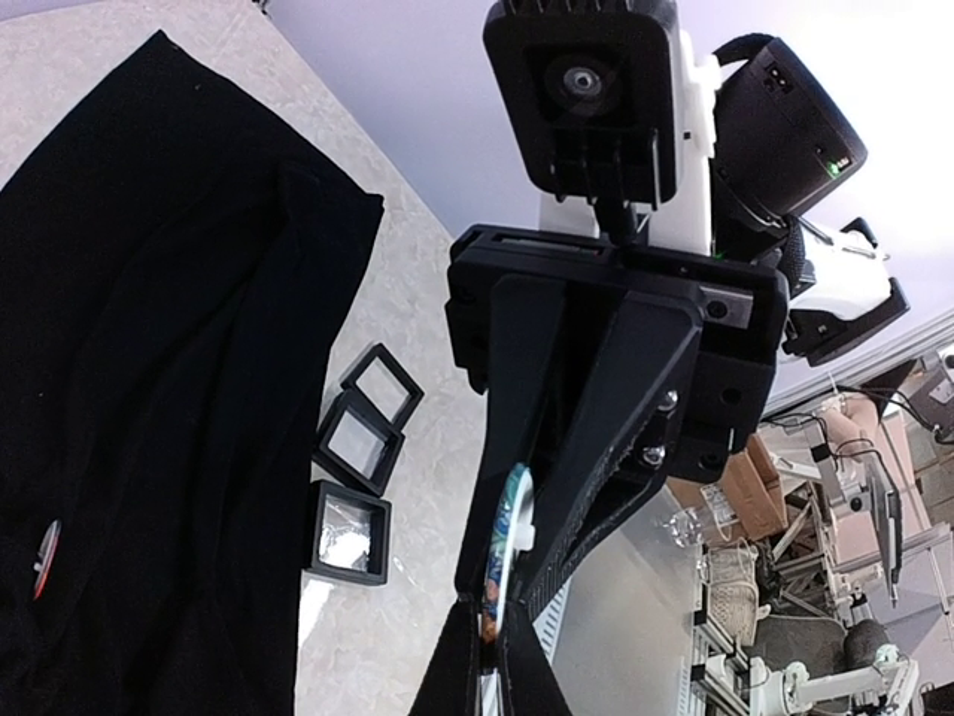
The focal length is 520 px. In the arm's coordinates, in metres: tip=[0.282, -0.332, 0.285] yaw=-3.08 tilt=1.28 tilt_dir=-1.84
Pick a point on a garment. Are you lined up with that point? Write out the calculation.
Garment: at (187, 246)
Where the gripper would land if it went straight down: (148, 641)
Offset right in the picture: about -0.069 m (measured parallel to the ground, though from here the point appears right of the landing spot)
Offset up in the picture: about 0.282 m
Picture right, in the arm's axes = (cos(yaw), sin(yaw)) = (cos(-3.08), sin(-3.08)) = (-0.998, -0.062)
Picture up, in the arm's axes = (-sin(yaw), cos(yaw)) = (0.062, -0.998)
Move = offset right * picture right + offset up * picture up = -0.069 * (-0.998, -0.062) + 0.282 * (0.062, -0.998) = (0.086, -0.277) m
Target = tip + move = (0.282, -0.332) + (0.086, -0.277) = (0.368, -0.609) m
Length of the move = sqrt(0.086^2 + (-0.277)^2) = 0.290 m
Lined up (within 0.02 m)? 0.290 >= 0.02, so no
